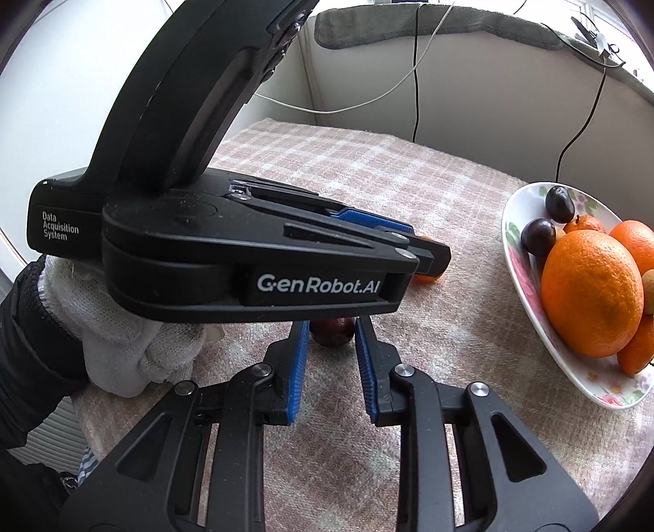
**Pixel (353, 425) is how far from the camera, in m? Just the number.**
0.098

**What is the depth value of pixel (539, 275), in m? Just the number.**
0.110

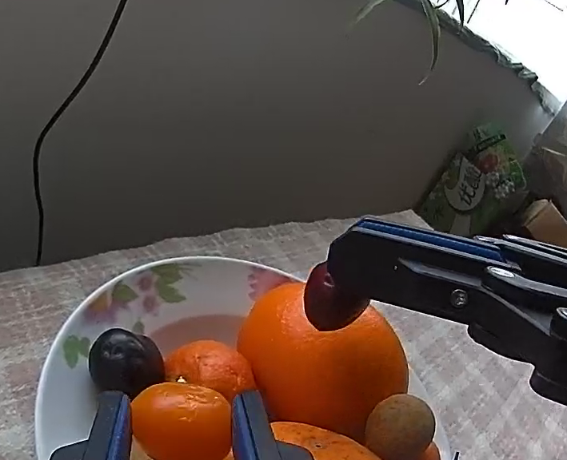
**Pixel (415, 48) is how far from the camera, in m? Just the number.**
0.547

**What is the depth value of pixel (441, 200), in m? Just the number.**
0.839

